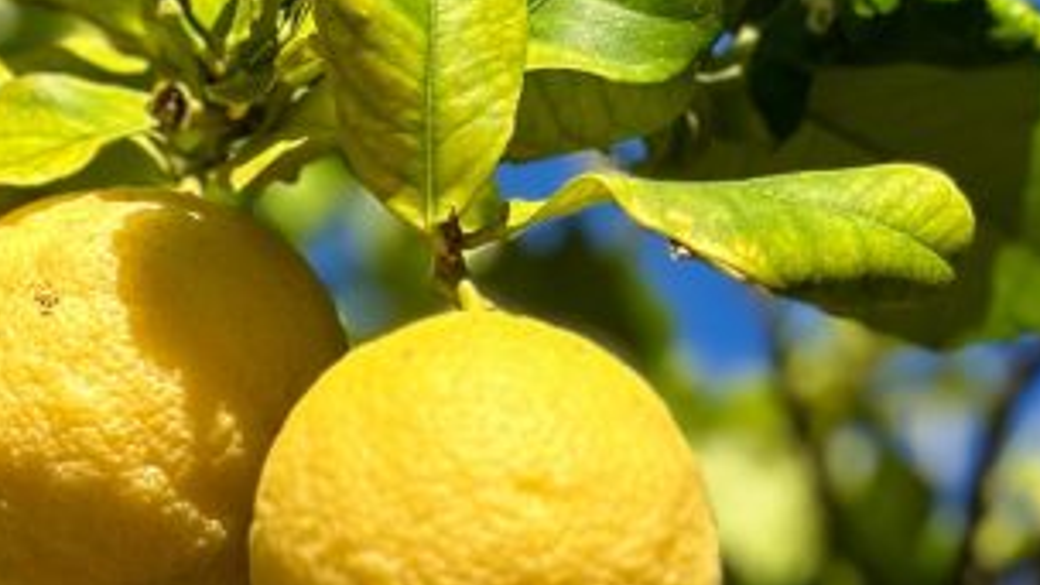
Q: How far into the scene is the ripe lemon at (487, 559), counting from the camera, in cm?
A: About 57.8 cm.
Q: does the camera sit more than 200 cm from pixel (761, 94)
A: nope
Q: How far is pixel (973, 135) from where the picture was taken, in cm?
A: Approximately 71.3 cm.
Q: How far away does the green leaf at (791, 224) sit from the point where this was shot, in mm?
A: I'd say 598 mm.
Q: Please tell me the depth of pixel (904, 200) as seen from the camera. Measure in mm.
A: Its depth is about 597 mm.
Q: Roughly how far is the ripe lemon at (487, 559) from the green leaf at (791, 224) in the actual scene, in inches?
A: Estimated: 2.6 in.
